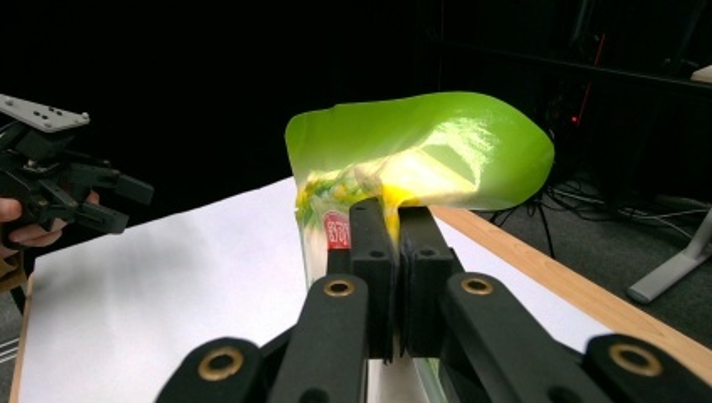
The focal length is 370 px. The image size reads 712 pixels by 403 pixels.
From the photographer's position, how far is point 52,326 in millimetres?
395

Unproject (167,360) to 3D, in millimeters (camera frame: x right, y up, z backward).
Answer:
(-185, -157, -357)

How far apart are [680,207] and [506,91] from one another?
1.053 meters

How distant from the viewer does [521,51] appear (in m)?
1.342

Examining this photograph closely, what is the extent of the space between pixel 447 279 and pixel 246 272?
0.421 m

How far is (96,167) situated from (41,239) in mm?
101

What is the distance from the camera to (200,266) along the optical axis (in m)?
0.471

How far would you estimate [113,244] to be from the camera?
51.3 cm

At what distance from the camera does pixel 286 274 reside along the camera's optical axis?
0.455 meters

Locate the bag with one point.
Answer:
(420,160)

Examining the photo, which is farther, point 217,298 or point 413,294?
point 217,298

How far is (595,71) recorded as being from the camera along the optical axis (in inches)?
37.32

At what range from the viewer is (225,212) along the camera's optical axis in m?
0.578

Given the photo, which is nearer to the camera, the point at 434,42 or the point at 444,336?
the point at 444,336

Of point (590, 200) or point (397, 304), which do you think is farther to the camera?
point (590, 200)

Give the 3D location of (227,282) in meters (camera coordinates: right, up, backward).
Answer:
(-0.156, -0.100, -0.445)

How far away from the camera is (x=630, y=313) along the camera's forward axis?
406 mm

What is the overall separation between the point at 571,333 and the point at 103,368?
460 millimetres
